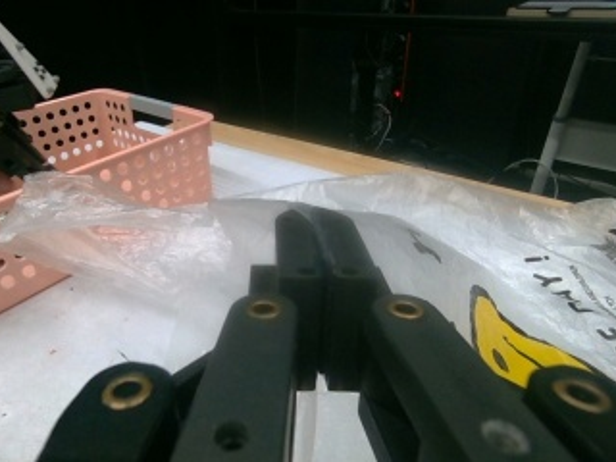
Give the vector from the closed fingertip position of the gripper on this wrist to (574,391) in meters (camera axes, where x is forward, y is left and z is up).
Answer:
(-0.053, -0.036, -0.016)

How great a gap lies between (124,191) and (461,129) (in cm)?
176.4

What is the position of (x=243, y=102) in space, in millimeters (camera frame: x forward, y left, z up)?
(1493, 234, 461)

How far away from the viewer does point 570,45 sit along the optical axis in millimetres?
1409

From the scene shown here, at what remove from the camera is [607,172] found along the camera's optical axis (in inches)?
57.43

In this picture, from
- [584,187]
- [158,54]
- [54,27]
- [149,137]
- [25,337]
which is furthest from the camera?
[584,187]

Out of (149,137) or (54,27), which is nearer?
(149,137)

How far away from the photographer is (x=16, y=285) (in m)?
0.280

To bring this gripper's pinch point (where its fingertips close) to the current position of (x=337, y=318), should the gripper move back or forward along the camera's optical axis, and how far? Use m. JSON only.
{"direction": "back", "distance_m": 0.034}

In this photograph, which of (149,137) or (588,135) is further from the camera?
(588,135)

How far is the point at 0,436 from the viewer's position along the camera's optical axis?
20.5cm

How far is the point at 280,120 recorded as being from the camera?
1.501 m

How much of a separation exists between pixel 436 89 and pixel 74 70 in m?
1.450

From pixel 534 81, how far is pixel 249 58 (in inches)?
39.72

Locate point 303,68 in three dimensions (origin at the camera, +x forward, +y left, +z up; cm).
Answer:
(140.2, 1.9, 54.5)

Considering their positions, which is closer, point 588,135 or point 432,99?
point 588,135

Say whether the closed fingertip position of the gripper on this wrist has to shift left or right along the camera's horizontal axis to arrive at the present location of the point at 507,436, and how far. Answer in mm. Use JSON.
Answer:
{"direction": "right", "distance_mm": 22}

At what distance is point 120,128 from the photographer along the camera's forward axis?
0.469 m

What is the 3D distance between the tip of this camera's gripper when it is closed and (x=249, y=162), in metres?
0.396

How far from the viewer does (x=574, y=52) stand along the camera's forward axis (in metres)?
1.403

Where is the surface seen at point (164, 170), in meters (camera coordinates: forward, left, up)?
(0.351, 0.123, 0.052)

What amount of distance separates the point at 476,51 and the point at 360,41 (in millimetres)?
485

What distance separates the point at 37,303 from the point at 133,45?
4.022 ft

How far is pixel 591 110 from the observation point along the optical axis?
4.609 ft

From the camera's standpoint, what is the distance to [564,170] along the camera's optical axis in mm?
1523

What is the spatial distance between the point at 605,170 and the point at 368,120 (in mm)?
920

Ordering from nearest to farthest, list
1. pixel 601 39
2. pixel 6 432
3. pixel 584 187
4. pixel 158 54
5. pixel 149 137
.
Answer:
pixel 6 432 → pixel 149 137 → pixel 601 39 → pixel 158 54 → pixel 584 187
